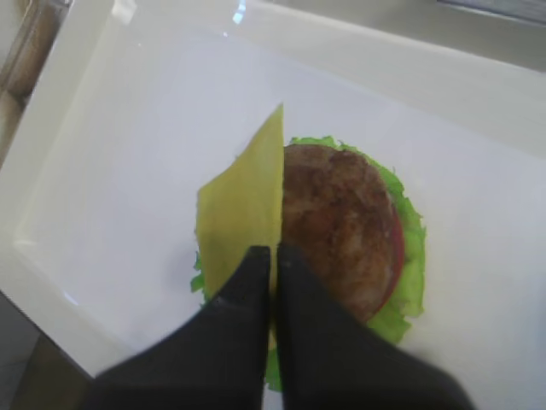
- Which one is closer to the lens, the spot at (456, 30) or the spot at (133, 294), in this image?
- the spot at (456, 30)
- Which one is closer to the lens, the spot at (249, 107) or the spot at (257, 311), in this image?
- the spot at (257, 311)
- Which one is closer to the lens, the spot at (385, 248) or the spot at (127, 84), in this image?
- the spot at (385, 248)
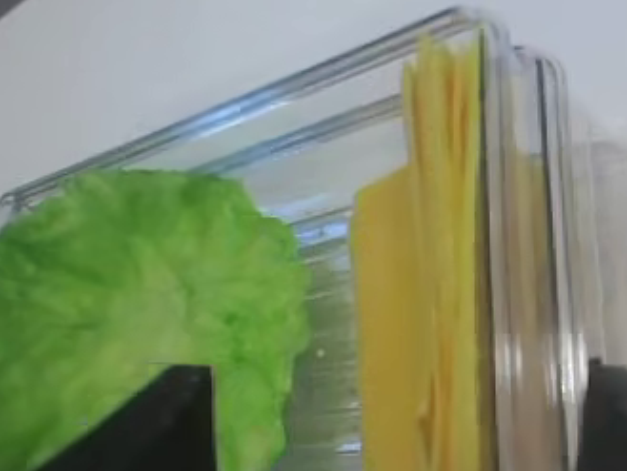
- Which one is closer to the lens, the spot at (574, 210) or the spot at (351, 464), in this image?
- the spot at (574, 210)
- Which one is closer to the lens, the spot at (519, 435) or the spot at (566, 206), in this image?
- the spot at (519, 435)
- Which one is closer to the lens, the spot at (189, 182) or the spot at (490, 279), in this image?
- the spot at (490, 279)
